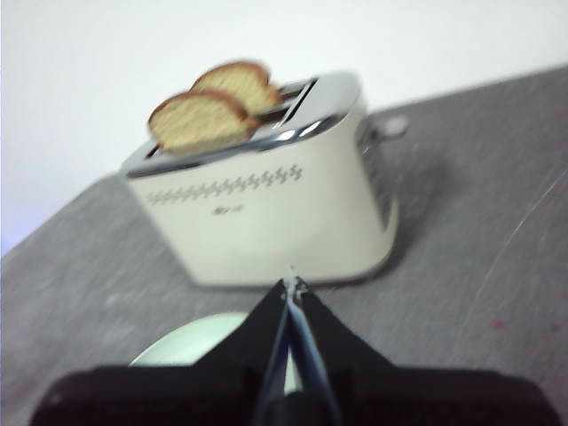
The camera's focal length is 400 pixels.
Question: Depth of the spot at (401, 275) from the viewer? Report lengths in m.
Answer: Roughly 0.40 m

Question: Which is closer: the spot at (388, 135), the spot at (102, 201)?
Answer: The spot at (388, 135)

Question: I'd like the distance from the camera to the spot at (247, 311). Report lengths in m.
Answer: Roughly 0.43 m

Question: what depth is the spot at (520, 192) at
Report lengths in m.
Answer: Roughly 0.43 m

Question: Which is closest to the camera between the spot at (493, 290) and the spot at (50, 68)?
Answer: The spot at (493, 290)

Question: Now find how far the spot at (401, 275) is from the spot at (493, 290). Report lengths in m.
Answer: Roughly 0.08 m

